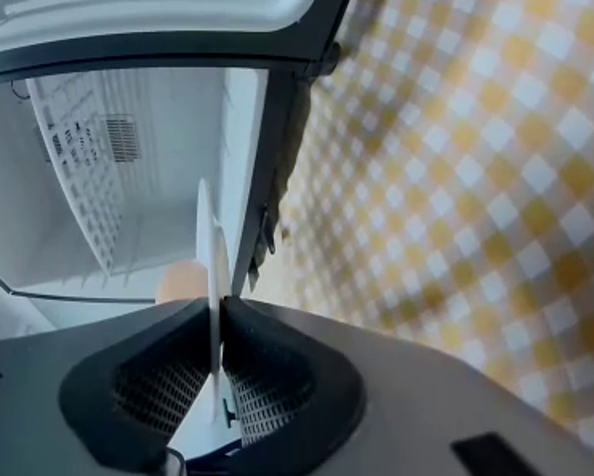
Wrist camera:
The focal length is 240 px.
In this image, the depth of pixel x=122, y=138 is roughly 31.9 centimeters.
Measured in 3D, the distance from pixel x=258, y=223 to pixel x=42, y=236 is 44.9 centimeters.
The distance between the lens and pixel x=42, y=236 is 31.7 centimeters.
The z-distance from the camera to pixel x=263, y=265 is 36.8 centimeters.
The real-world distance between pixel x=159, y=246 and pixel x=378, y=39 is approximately 45.4 centimeters.
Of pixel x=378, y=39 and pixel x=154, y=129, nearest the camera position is pixel x=378, y=39.
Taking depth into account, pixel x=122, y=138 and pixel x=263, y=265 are 32.6 centimeters apart.
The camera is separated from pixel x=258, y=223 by 29.4 centimeters.
